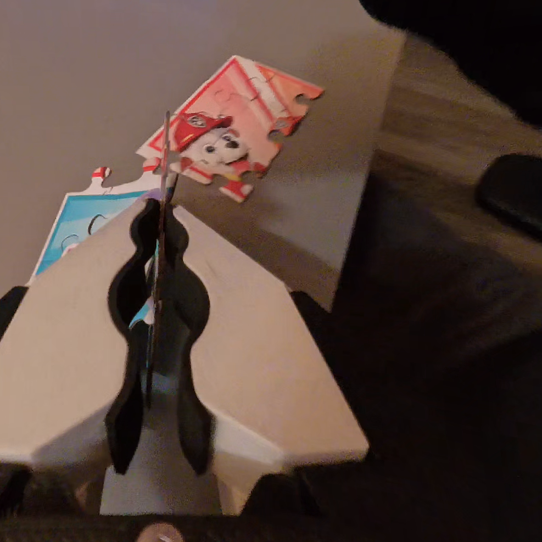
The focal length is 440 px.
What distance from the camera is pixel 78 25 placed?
28.7cm

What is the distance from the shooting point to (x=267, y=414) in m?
0.073

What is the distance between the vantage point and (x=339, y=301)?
0.288 meters

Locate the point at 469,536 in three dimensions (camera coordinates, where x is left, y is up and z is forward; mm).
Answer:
(-23, -33, 64)

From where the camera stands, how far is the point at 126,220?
0.372 feet

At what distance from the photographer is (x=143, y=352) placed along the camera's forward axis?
17.5cm

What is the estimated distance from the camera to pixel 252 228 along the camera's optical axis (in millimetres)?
228

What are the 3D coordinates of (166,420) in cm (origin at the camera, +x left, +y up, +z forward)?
(4.2, -5.8, 16.9)

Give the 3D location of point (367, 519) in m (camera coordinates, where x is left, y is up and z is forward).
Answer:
(-0.011, -0.032, 0.063)

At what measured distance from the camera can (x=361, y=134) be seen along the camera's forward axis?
286 millimetres

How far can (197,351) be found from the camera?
0.080 meters

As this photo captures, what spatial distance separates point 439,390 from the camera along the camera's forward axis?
25.3cm
